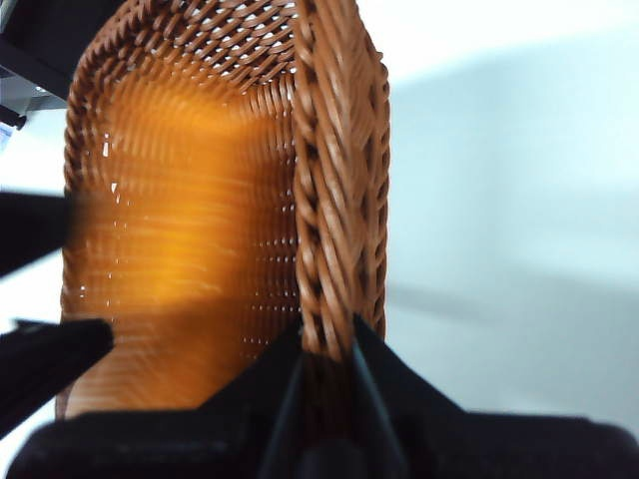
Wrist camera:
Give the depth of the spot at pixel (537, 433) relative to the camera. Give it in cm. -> 5.6
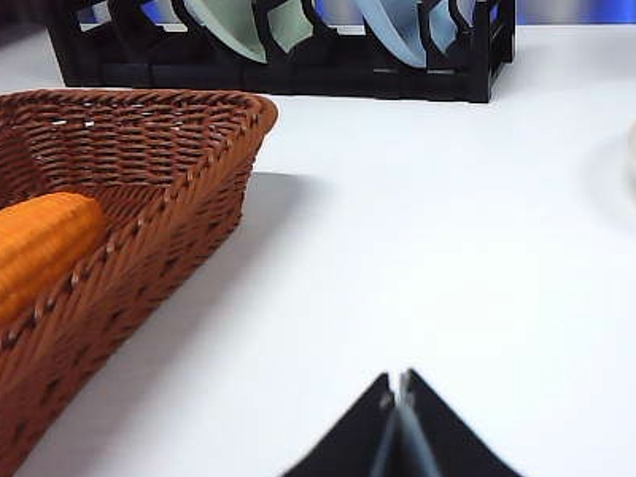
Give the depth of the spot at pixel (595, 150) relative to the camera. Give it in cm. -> 46.5
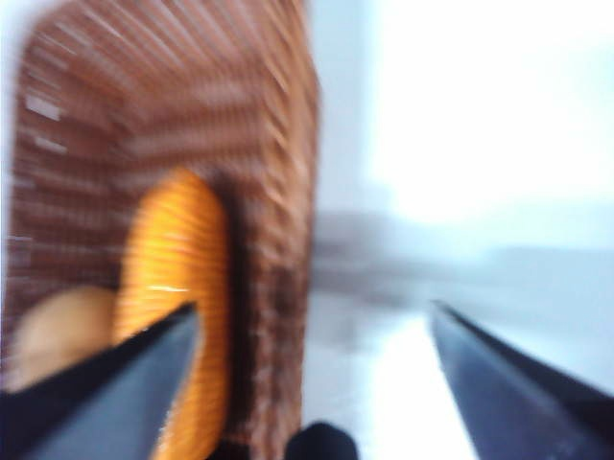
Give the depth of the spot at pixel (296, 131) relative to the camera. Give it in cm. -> 17.5
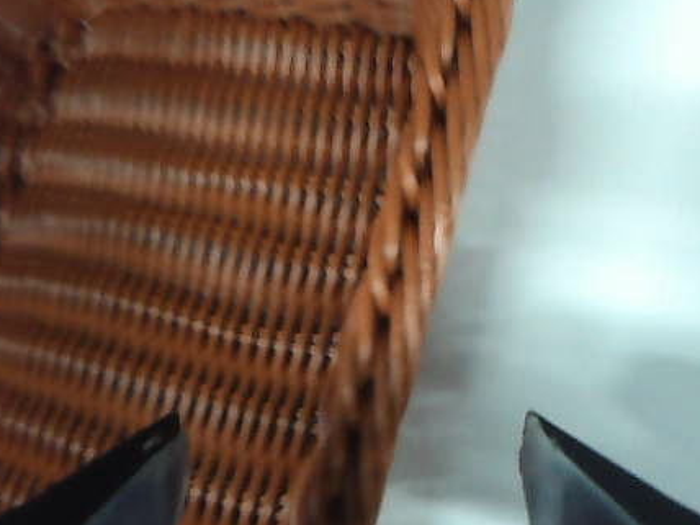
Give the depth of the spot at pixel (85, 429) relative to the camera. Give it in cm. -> 21.6
